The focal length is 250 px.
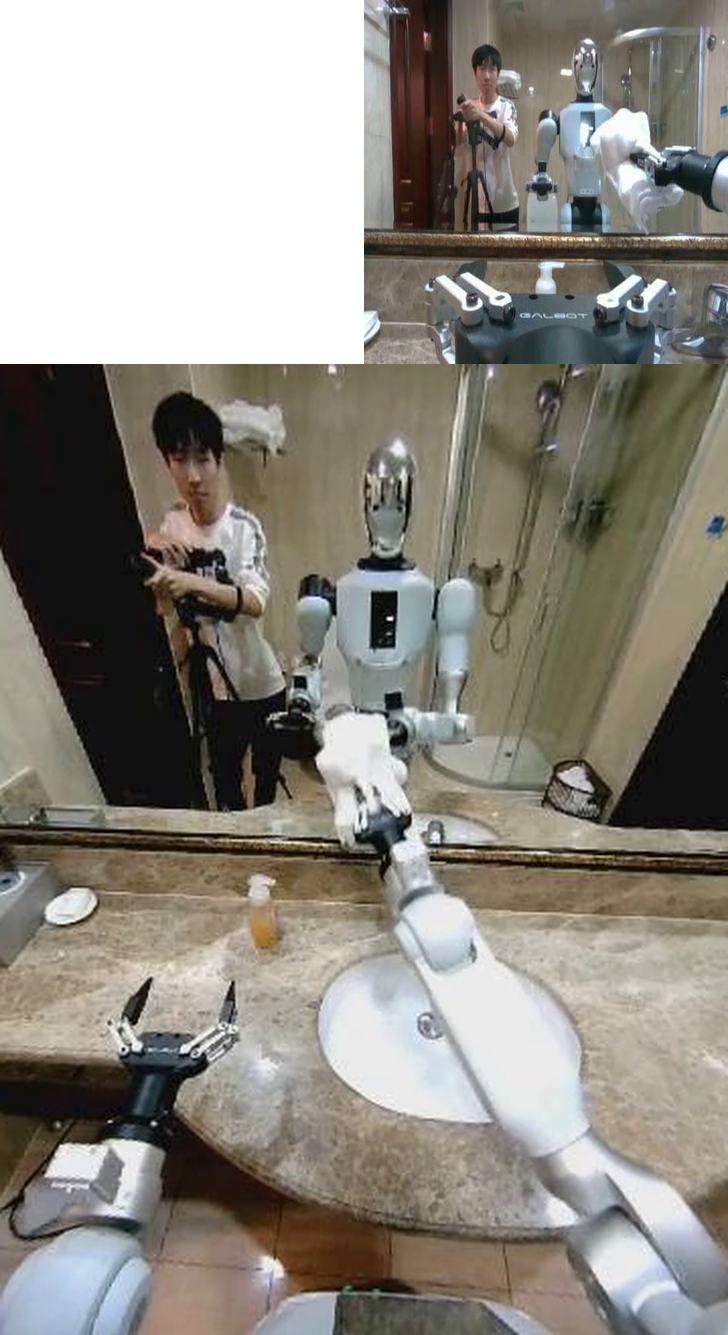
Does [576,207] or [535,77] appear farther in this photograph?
[535,77]

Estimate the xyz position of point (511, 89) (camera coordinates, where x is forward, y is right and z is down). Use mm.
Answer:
(2074, -298, -588)

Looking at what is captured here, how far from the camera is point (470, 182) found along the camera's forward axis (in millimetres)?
1494

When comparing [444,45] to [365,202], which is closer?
[365,202]

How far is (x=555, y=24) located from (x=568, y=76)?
18.44 inches

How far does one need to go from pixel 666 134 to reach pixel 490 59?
1.900 meters

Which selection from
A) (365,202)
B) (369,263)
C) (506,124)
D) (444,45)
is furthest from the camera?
(444,45)

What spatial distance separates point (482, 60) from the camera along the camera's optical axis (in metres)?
1.519

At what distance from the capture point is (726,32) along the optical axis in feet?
6.485

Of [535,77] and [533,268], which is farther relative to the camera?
[535,77]

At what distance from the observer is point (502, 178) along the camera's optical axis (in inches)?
59.78

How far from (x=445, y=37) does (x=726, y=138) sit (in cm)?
222.1

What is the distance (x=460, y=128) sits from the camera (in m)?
1.512

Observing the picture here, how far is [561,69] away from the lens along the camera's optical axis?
110.17 inches

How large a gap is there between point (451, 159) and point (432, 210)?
15.95 inches

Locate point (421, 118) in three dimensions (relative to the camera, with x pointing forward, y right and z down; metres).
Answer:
(1.791, -0.941, -0.358)

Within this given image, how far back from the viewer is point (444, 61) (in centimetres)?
182.4

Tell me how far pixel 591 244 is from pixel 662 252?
16.8cm

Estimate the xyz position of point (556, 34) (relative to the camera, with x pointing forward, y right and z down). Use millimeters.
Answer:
(2797, 119, -1258)

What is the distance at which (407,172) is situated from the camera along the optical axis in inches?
70.33

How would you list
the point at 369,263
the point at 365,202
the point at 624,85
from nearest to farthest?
the point at 369,263, the point at 365,202, the point at 624,85

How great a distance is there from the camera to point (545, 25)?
8.855 ft

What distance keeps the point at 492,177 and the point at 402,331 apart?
1.001 meters
